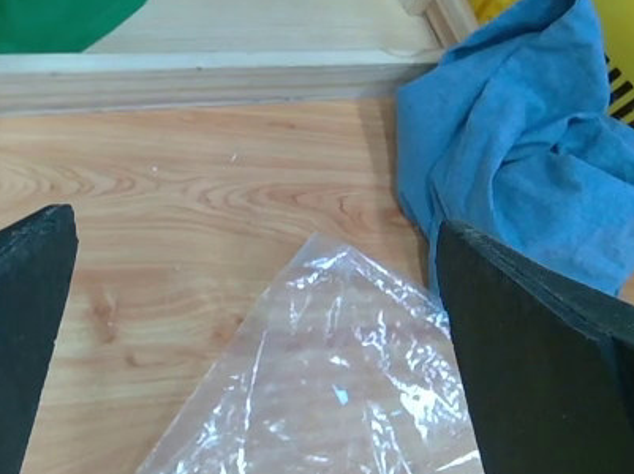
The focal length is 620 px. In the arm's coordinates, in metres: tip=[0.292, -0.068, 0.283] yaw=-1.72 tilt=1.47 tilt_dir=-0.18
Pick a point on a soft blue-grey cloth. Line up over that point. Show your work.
Soft blue-grey cloth: at (511, 150)
Going straight down, the gripper lands at: (116, 421)
Gap right in the picture ≈ 0.250 m
Gap up in the picture ≈ 0.191 m
Picture right, in the arm's axes = (cos(yaw), sin(yaw)) = (cos(-1.72), sin(-1.72)) = (-0.149, -0.989)
Picture up, in the arm's axes = (-sin(yaw), cos(yaw)) = (0.989, -0.149)
Move = gap right · picture right + gap up · picture up = 0.250 · (-0.149, -0.989) + 0.191 · (0.989, -0.149) = (0.152, -0.276) m
New position = tip + move = (0.292, -0.068) + (0.152, -0.276) = (0.444, -0.344) m
Distance to move = √(0.152² + (-0.276)²) = 0.315 m
Already lined up (within 0.02 m)? 0.315 ≥ 0.02, so no
